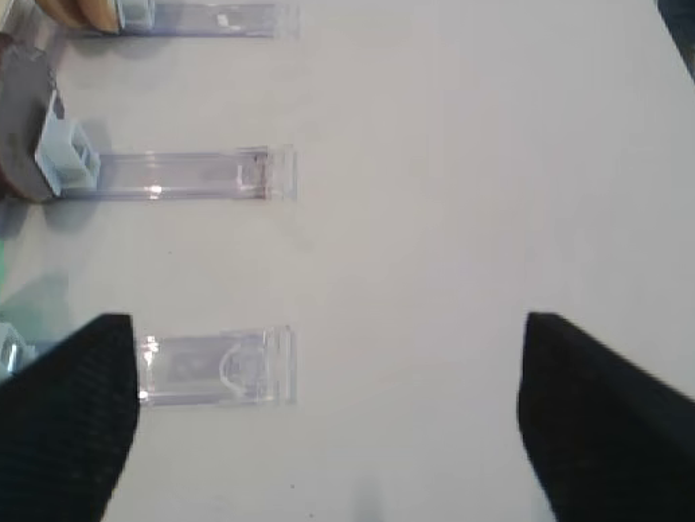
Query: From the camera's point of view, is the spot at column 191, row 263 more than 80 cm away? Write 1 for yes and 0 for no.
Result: 0
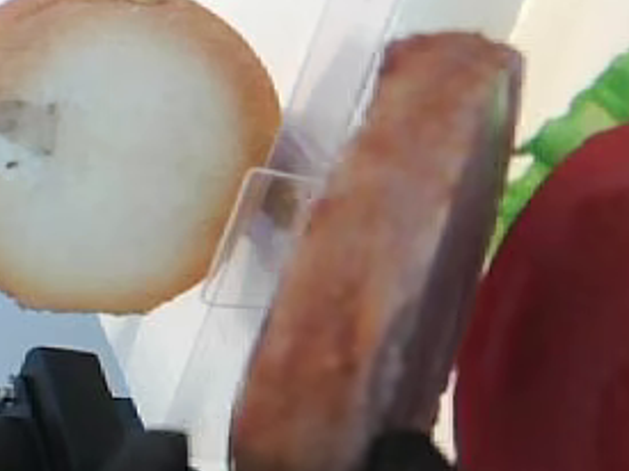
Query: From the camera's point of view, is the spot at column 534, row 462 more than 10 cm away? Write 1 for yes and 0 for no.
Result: 1
